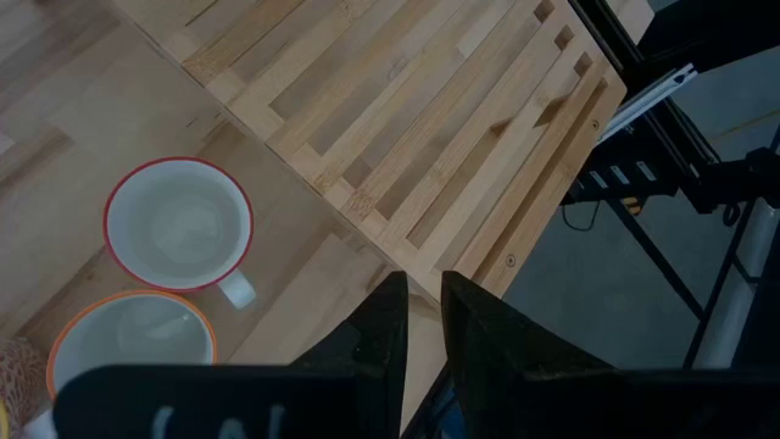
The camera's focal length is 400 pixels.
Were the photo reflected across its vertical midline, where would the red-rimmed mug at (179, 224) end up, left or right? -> right
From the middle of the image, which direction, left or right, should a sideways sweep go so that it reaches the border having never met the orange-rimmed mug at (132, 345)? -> right
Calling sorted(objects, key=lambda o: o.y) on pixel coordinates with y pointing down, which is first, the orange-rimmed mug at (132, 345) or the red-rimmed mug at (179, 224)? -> the red-rimmed mug
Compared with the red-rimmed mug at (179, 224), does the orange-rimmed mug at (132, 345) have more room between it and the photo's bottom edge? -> no
